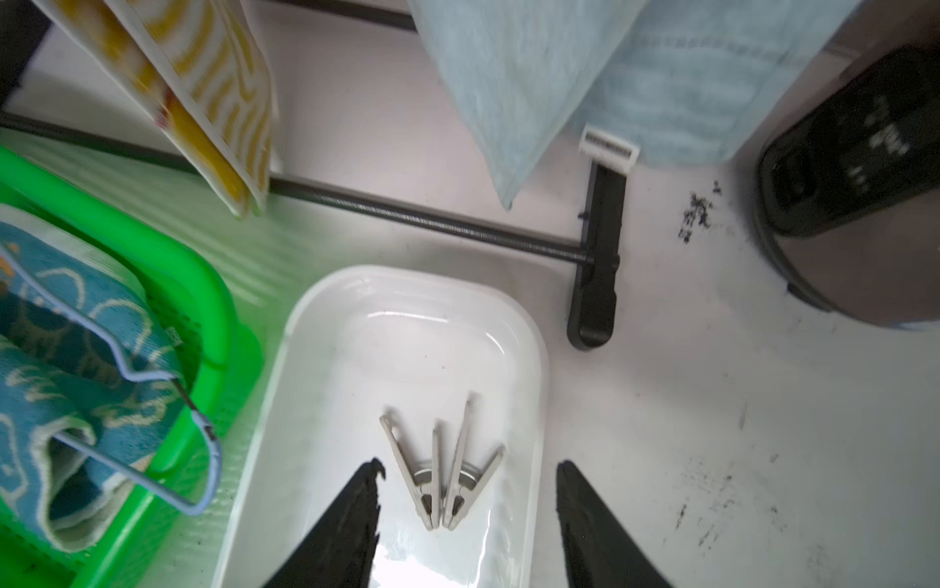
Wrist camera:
The vertical direction in the image that takes the gripper toward the yellow striped towel at pixel (177, 50) is up.
In the frame, the yellow striped towel at pixel (177, 50) relative to the light-blue towel at pixel (673, 72) is on the left.
The horizontal direction the light-blue towel at pixel (673, 72) must move in the image to reach the white tray at pixel (396, 339) is left.
With the light-blue towel at pixel (673, 72) as reference, camera depth of the white tray at pixel (396, 339): farther.
The vertical direction in the picture that takes the light-blue towel at pixel (673, 72) to the white tray at pixel (396, 339) is down.
